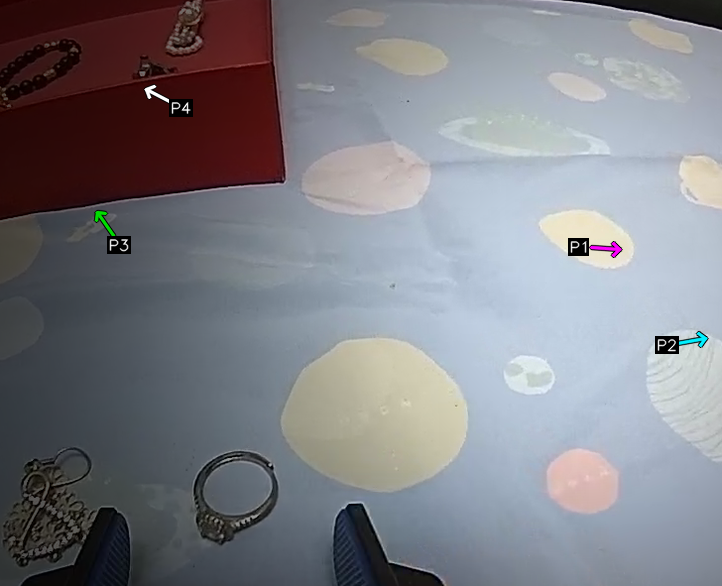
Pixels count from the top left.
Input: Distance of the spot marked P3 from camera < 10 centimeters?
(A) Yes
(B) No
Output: (B) No
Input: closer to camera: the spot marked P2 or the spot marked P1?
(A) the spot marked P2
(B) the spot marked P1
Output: (A) the spot marked P2
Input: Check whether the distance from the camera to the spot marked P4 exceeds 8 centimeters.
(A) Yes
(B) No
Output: (A) Yes
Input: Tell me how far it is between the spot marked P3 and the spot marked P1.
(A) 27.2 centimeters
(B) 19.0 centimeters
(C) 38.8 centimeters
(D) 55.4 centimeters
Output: (B) 19.0 centimeters
